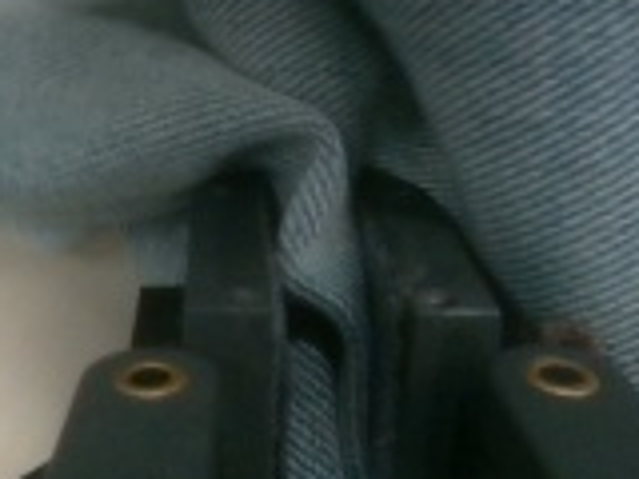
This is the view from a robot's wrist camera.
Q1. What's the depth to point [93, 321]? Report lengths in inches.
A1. 3.9

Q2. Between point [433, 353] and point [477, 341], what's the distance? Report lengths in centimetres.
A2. 0.4

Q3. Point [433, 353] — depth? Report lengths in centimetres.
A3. 7.7

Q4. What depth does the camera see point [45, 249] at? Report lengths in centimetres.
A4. 9.7

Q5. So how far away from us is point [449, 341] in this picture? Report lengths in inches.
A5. 3.0

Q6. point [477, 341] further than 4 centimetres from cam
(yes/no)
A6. Yes

